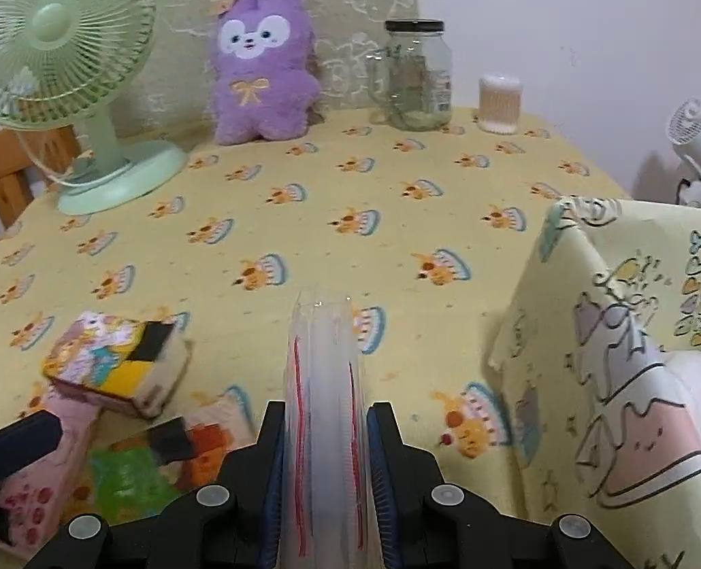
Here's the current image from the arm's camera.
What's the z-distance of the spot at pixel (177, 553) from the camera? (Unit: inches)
roughly 2.3 inches
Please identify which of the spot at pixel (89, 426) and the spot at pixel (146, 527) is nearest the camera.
the spot at pixel (146, 527)
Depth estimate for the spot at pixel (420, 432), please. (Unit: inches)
roughly 6.9 inches
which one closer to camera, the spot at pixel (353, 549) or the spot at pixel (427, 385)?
the spot at pixel (353, 549)
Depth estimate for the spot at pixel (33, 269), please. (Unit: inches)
roughly 12.2 inches
